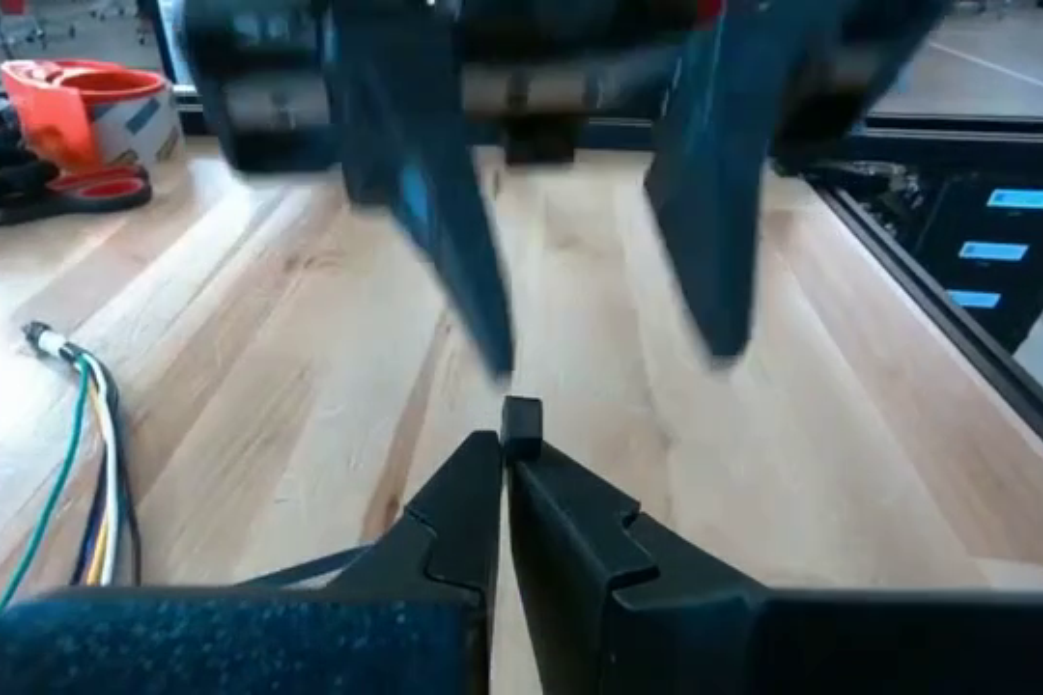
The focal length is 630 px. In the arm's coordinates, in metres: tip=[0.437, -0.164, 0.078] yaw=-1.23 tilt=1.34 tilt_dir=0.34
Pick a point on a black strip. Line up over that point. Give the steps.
Black strip: at (1024, 394)
Where the gripper would land: (496, 461)
Offset right in the image ≈ 0.231 m
Offset up in the image ≈ 0.122 m
Image right, in the arm's axes = (cos(yaw), sin(yaw)) = (cos(-1.23), sin(-1.23)) = (0.334, -0.942)
Image up, in the arm's axes = (-sin(yaw), cos(yaw)) = (0.942, 0.334)
Move = offset right * image right + offset up * image up = 0.231 * (0.334, -0.942) + 0.122 * (0.942, 0.334) = (0.192, -0.177) m
New position = tip + move = (0.437, -0.164) + (0.192, -0.177) = (0.629, -0.341) m
Distance to move = sqrt(0.192^2 + (-0.177)^2) = 0.261 m
Already lined up (within 0.02 m)? 0.261 >= 0.02, so no
